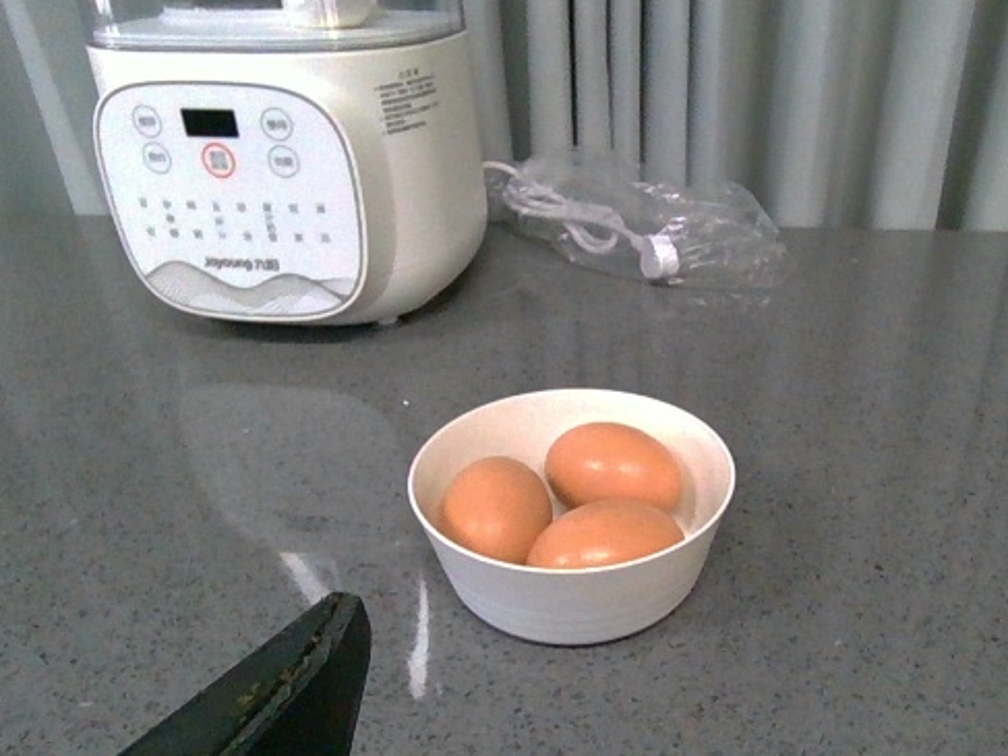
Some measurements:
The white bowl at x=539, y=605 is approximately 4.3 in in width.
